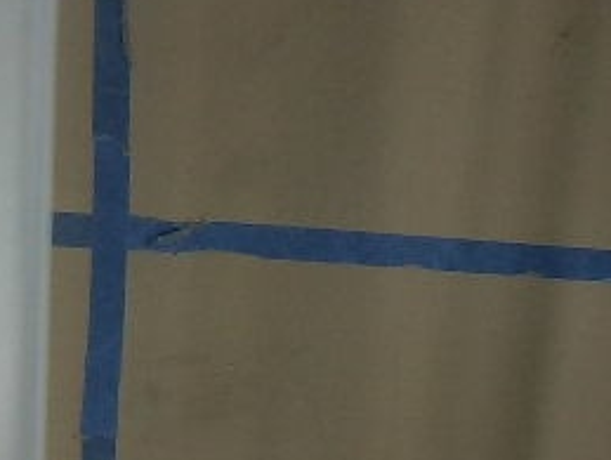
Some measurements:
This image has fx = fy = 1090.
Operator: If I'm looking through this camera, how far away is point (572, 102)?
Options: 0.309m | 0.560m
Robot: 0.309m
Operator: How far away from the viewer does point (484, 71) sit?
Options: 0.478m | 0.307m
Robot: 0.307m
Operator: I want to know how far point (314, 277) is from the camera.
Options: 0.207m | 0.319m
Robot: 0.319m
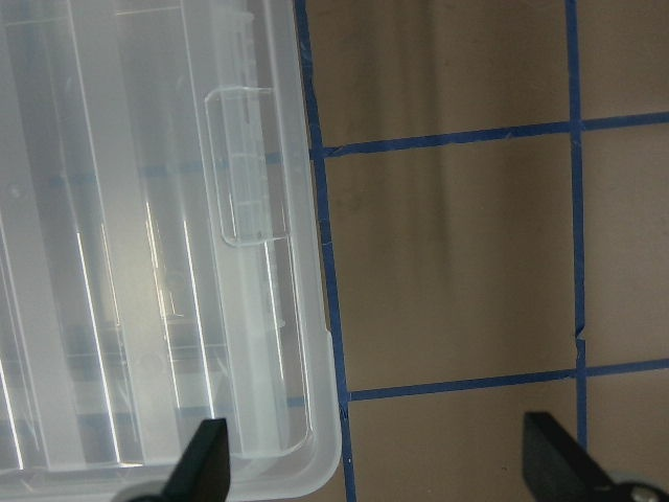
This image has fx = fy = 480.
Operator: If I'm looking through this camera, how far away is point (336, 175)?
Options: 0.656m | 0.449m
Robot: 0.449m
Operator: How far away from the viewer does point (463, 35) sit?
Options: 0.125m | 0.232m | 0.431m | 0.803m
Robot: 0.431m
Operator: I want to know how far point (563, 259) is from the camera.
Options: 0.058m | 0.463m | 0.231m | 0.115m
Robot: 0.463m
